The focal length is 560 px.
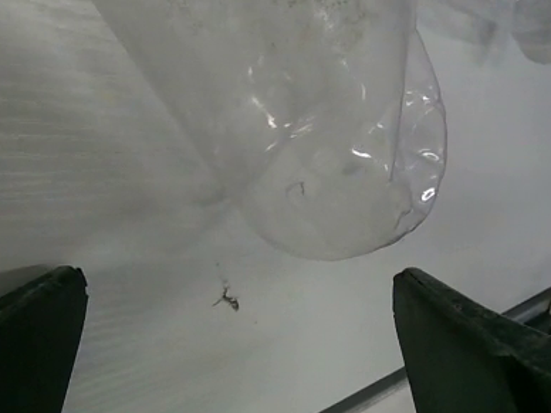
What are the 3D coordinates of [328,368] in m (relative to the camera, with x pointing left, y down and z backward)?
(-0.025, 0.075, -0.257)

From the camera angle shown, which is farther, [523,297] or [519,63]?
[523,297]

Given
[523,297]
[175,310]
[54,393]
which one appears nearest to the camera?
[54,393]

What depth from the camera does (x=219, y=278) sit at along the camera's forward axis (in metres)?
0.193

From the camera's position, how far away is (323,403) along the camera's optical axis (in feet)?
0.856

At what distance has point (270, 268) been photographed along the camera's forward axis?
0.212 m

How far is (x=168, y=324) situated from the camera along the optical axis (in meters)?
0.180

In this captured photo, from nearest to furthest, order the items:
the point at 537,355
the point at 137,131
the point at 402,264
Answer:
the point at 537,355 < the point at 137,131 < the point at 402,264

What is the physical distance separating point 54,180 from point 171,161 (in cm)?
3.7

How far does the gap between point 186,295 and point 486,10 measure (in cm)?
18.2

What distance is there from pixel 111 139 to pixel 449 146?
0.202m

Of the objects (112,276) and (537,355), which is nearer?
(537,355)

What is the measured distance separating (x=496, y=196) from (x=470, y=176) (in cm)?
4.4

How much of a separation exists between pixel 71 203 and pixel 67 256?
15mm

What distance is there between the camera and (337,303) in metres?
0.252

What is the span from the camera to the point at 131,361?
173 mm

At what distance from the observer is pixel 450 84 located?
28.6 centimetres

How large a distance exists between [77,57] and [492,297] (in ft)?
1.114

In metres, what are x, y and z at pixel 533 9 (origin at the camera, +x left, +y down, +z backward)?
(-0.111, -0.085, -0.243)

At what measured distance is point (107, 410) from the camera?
0.170m

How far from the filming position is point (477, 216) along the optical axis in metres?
0.345

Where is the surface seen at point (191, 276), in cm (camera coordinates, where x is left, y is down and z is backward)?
(2.8, 2.3, -18.3)

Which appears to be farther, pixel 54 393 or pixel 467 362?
pixel 54 393
